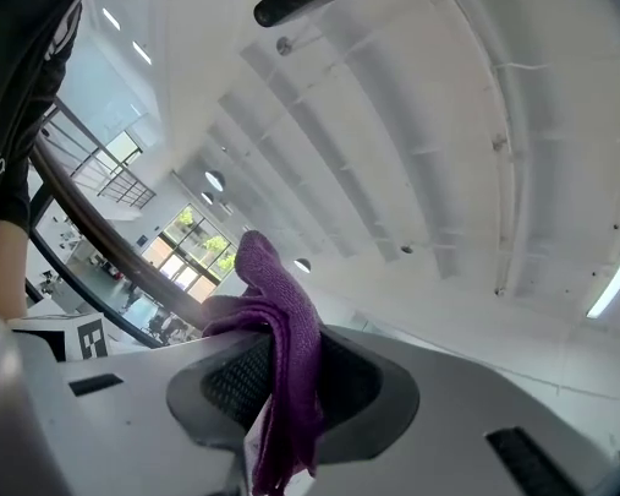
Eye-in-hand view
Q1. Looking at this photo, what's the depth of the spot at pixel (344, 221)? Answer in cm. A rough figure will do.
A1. about 502 centimetres

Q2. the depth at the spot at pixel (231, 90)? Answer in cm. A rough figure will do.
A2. about 313 centimetres

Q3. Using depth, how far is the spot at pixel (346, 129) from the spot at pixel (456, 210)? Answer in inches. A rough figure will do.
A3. about 89 inches

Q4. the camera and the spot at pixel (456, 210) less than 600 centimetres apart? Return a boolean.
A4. true

